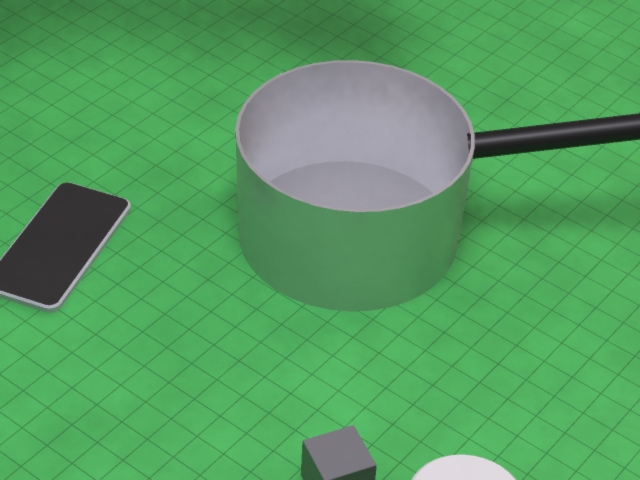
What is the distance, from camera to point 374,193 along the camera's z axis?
4.757 ft

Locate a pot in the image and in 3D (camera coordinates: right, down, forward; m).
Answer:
[368, 163], at (0.045, -0.071, 1.480)

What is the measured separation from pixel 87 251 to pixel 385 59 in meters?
0.401

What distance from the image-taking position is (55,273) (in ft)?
4.435

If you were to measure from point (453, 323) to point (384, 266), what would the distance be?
0.264 feet

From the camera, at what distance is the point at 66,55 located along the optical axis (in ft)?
5.215

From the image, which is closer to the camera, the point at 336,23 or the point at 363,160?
the point at 363,160

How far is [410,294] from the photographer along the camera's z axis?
4.434 ft

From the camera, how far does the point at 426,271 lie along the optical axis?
52.93 inches

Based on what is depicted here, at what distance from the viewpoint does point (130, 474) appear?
1209 mm

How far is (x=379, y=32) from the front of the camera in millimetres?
1640

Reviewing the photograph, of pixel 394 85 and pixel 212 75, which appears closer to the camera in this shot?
pixel 394 85

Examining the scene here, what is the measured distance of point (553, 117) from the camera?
5.081 feet

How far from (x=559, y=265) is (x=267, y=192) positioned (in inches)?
10.98

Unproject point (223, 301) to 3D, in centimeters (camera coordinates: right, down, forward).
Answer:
(-8.1, 5.2, 134.7)

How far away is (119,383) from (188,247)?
0.166 meters

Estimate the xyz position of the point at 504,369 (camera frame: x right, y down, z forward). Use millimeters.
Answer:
(150, 105, 1303)
